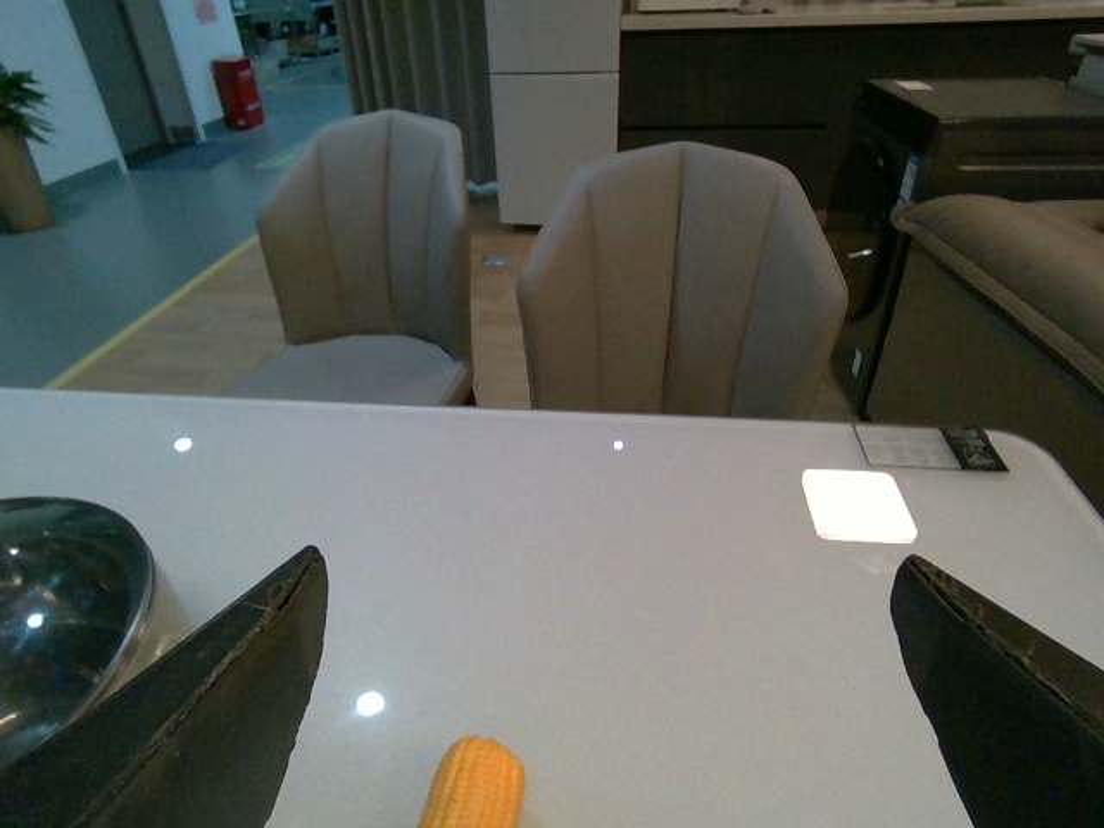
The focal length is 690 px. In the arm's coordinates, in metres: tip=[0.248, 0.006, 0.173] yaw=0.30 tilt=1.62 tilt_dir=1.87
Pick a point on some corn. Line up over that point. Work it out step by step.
Corn: pixel (476, 789)
Going straight down, the gripper lands: below the image
Gap right in the image ≈ -0.060 m
Gap up in the image ≈ 0.165 m
Image right, in the arm's axes = (cos(yaw), sin(yaw)) = (cos(0.30), sin(0.30)) = (0.955, 0.296)
Image up, in the arm's axes = (-sin(yaw), cos(yaw)) = (-0.296, 0.955)
Move = gap right × image right + gap up × image up = -0.060 × (0.955, 0.296) + 0.165 × (-0.296, 0.955) = (-0.106, 0.140) m
Target = tip + move = (0.248, 0.006) + (-0.106, 0.140) = (0.142, 0.146) m
Length of the move = √((-0.106)² + 0.140²) = 0.176 m
Lined up to begin with (within 0.02 m)? 0.176 ≥ 0.02, so no
